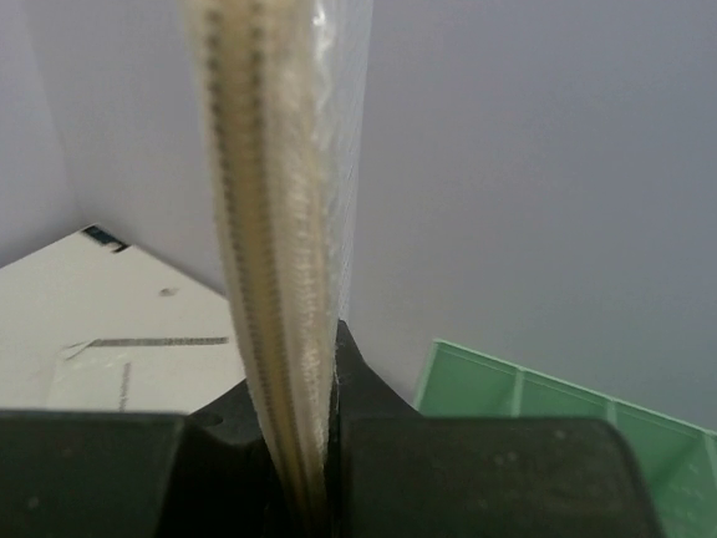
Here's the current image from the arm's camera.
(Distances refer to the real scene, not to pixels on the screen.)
The Euclidean distance from the spot at pixel (705,440) to the spot at pixel (686,481) measures 0.041 meters.
The spot at pixel (669,488) is at a depth of 0.446 meters.
The photo places the spot at pixel (374,11) at a depth of 0.488 meters.
The spot at pixel (705,440) has a depth from the camera of 0.414 meters.
The range from the camera to the spot at pixel (5,235) is 0.853 meters.
The distance between the lens and the spot at pixel (686,481) is 0.421 meters.
For the spot at pixel (66,507) versus the spot at pixel (656,409), the deeper object is the spot at pixel (656,409).
